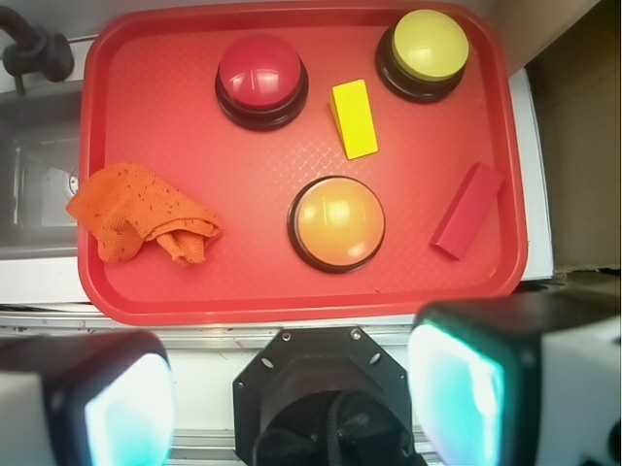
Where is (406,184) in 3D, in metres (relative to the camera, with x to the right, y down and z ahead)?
(0.105, -0.050, 0.301)

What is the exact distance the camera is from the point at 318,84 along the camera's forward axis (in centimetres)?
30.8

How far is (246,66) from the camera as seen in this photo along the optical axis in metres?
0.270

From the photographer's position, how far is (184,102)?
0.304 meters

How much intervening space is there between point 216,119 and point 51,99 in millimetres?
175

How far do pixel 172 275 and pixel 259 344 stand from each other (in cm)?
10.0

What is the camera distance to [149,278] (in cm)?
28.8

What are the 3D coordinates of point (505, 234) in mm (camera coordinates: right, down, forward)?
(200, -3, 296)

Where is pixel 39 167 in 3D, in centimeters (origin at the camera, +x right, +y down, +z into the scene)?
(-25.3, -7.0, 29.9)

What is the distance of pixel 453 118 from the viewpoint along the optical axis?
308 mm

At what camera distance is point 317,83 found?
30.8 cm

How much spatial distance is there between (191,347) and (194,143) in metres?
0.189

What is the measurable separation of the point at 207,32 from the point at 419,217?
0.278 metres

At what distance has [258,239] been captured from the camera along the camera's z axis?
294 mm

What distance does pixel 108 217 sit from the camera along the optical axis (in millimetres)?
257

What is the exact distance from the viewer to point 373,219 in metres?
0.273

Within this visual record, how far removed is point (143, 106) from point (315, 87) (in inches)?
6.61

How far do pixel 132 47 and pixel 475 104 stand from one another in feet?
1.149
